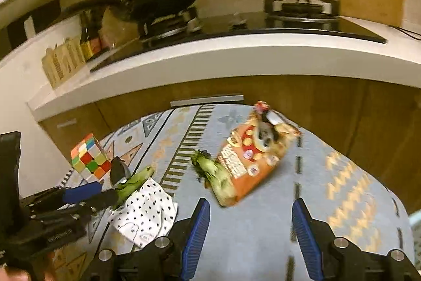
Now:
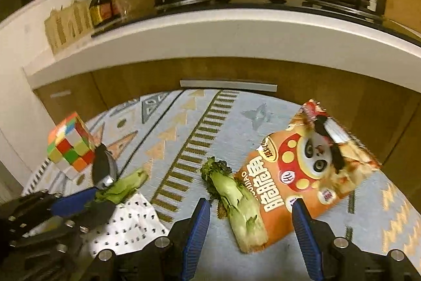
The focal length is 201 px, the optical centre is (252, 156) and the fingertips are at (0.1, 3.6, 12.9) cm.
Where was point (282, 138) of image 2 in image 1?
[243, 129]
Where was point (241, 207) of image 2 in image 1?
[217, 175]
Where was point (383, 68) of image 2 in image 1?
[328, 66]
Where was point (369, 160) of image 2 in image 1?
[293, 131]
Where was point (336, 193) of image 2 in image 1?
[277, 157]
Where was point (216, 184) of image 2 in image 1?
[201, 165]
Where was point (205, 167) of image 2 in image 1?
[193, 156]
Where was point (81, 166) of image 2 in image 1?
[101, 173]
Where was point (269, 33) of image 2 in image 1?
[233, 56]
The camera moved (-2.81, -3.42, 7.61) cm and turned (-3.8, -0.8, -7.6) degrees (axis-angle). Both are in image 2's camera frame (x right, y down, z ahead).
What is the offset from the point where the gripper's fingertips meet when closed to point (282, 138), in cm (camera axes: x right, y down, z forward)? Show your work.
In image 1: (243, 129)
Lens distortion: small
Corrected for the turn = (243, 129) rotated by (3.8, 0.8, 7.6) degrees = (250, 115)
Disparity in x = 250 - 282 = -32 px
Pixels from centre = 250 - 252 = -2 px
Depth = (focal length * move right - pixels from centre * move ahead) / disparity = (201 * (-2.81) - (-2) * 7.61) / (-32) = (-564.81 - (-15.22)) / (-32) = -549.59 / (-32) = 17.2 cm
Right of the camera = (x - centre x) * depth / focal length = (282 - 252) * 17.2 / 201 = 2.6 cm
Down from the camera = (y - centre y) * depth / focal length = (138 - 156) * 17.2 / 201 = -1.5 cm
From the fingertips = (right, down, depth) - fingertips = (2.6, -1.5, 17.2) - (0.1, 3.6, 12.9) = (2.5, -5.1, 4.3) cm
Would the fingertips close on that exact spot? no
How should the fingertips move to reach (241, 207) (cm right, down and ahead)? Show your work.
In image 1: (217, 175)
Lens distortion: small
Corrected for the turn = (217, 175) rotated by (3.8, 0.8, 7.6) degrees = (219, 157)
Disparity in y = 157 - 207 = -50 px
Pixels from centre = 157 - 156 = 1 px
Depth = (focal length * move down - pixels from centre * move ahead) / disparity = (201 * (-3.42) - 1 * 7.61) / (-50) = (-687.42 - 7.61) / (-50) = -695.03 / (-50) = 13.9 cm
Right of the camera = (x - centre x) * depth / focal length = (241 - 252) * 13.9 / 201 = -0.8 cm
Down from the camera = (y - centre y) * depth / focal length = (207 - 156) * 13.9 / 201 = 3.5 cm
From the fingertips = (right, down, depth) - fingertips = (-0.8, 3.5, 13.9) - (0.1, 3.6, 12.9) = (-0.9, -0.1, 1.0) cm
Would the fingertips close on that exact spot? maybe
